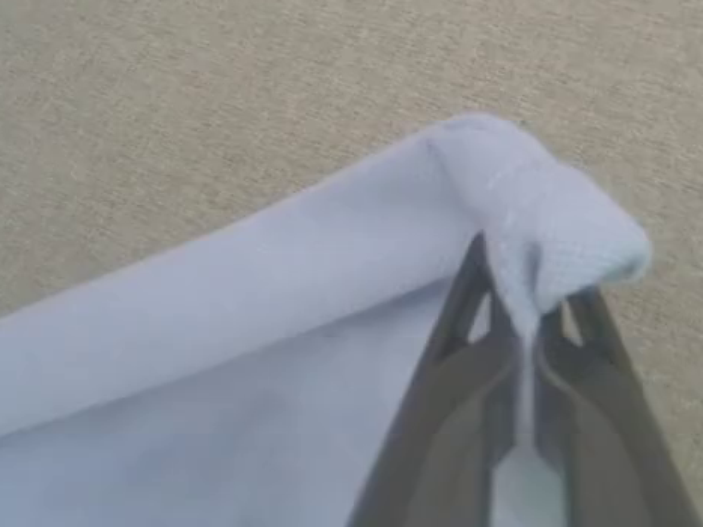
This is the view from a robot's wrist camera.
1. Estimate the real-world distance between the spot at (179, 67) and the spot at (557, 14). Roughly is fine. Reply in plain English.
About 13 cm, straight-line.
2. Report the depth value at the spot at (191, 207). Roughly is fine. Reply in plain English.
25 cm from the camera.
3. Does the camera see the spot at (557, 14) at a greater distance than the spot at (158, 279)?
yes
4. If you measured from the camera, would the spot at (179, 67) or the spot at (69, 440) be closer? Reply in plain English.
The spot at (69, 440) is closer.
